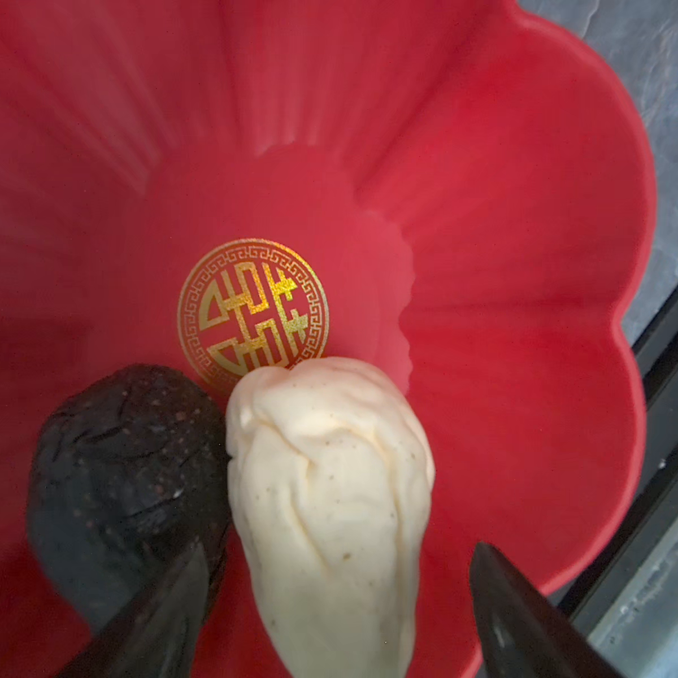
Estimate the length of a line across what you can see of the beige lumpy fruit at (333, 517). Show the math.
Real span ≈ 5.1 cm
Endpoints: (233, 517), (429, 517)
Span in pixels = 429 − 233 = 196 px
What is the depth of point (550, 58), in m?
0.106
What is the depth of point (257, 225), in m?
0.151
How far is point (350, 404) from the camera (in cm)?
9.9
